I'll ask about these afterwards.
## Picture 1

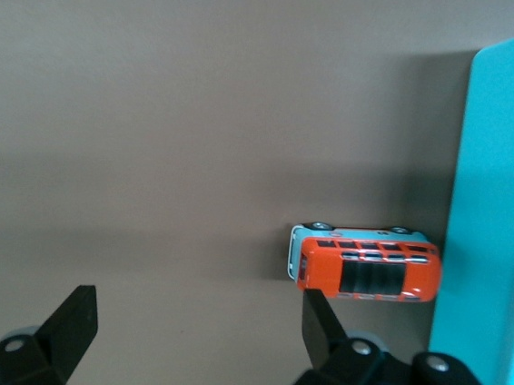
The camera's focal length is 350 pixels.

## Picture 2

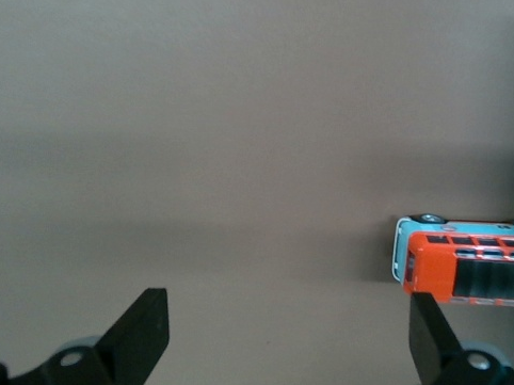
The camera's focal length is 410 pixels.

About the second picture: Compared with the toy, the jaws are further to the left in the image.
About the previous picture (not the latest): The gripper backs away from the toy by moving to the left.
